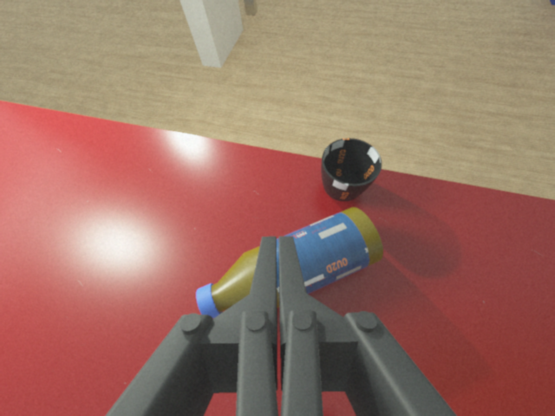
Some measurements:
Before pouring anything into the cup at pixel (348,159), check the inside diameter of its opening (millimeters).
61mm
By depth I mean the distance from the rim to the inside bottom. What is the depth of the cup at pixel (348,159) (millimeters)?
49mm
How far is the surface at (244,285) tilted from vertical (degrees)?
62 deg
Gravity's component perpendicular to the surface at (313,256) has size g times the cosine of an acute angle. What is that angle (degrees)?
10 deg
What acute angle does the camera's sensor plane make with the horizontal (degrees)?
26 deg
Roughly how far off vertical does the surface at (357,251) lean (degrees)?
56 deg
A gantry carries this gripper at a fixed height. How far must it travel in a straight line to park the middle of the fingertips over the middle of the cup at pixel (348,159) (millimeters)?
153mm
